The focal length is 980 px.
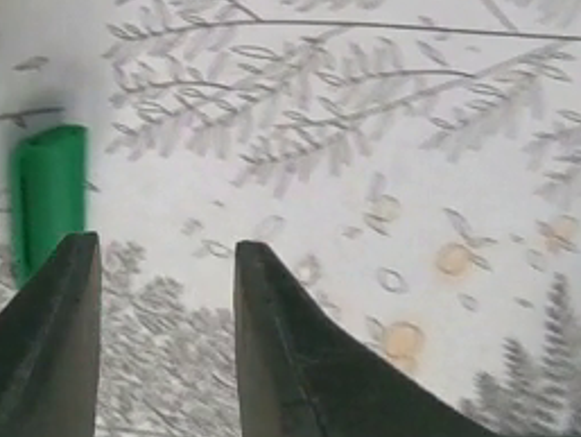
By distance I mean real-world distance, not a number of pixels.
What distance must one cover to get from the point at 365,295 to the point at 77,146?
8.7cm

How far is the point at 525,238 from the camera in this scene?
0.256m

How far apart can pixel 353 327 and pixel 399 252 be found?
2.1 centimetres

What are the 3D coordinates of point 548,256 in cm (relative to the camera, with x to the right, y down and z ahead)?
(6.6, 0.9, 26.2)

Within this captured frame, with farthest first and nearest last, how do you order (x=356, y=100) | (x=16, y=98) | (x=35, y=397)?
(x=356, y=100)
(x=16, y=98)
(x=35, y=397)

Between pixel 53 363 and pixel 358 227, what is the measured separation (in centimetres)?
14.2

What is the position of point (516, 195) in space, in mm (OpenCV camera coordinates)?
(55, -6, 249)

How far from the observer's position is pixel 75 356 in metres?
0.107

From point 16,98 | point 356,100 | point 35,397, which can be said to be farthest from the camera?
point 356,100

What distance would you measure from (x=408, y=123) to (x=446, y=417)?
146 millimetres

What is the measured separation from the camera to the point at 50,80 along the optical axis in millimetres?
183

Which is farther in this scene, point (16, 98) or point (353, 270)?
point (353, 270)

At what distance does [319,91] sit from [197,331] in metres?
0.060

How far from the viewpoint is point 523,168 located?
0.808ft

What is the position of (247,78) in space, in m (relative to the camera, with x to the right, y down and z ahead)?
(-0.009, -0.029, 0.202)

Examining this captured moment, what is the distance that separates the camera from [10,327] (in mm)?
104

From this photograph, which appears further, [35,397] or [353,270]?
[353,270]

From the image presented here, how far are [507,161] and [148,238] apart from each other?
0.303 ft

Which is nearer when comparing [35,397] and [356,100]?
[35,397]

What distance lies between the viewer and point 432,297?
249mm

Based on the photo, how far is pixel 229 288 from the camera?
0.220m

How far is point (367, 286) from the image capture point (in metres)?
0.238

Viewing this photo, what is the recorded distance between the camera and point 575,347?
0.279 m
